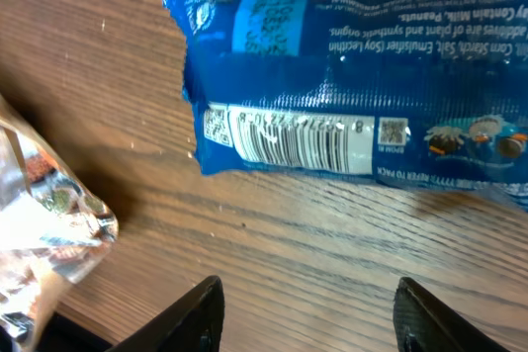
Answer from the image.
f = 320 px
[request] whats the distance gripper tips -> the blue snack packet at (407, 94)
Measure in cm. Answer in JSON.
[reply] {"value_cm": 6.3}
